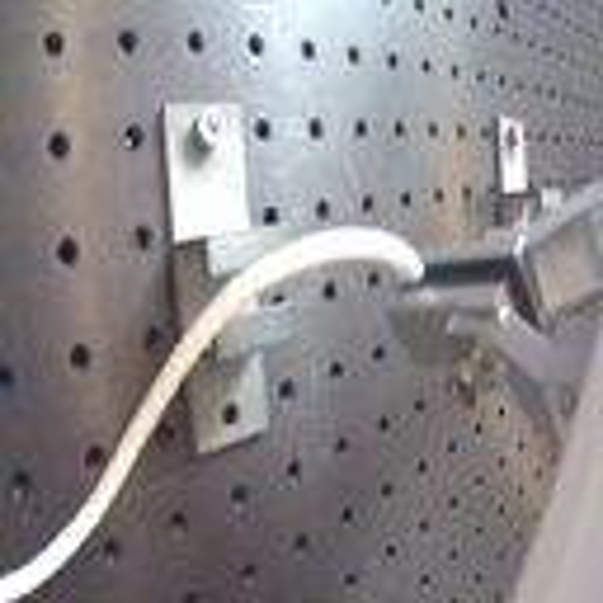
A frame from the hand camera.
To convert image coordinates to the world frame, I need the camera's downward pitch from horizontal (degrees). 54
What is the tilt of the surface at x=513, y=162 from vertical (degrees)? 89
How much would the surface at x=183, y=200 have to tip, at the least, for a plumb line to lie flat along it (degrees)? 89
